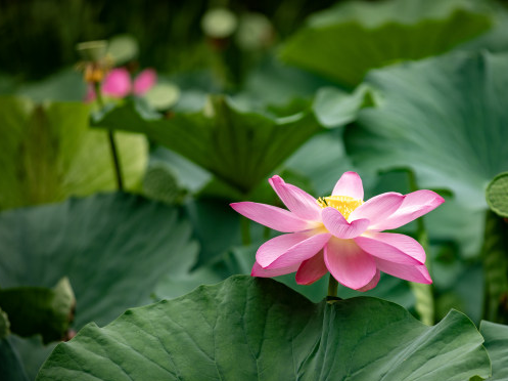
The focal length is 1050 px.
If you measured the pink lotus flower at <340, 234> with a tape, what would you get along its longest side?
about 0.222 m
Estimate the distance from the camera to the pink lotus flower at <340, 234>.
about 1.167 m
